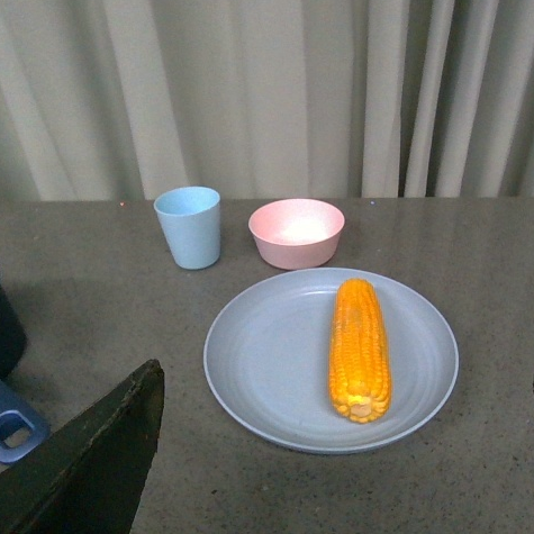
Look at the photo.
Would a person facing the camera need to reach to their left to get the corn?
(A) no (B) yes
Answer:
B
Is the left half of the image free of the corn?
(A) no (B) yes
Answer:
B
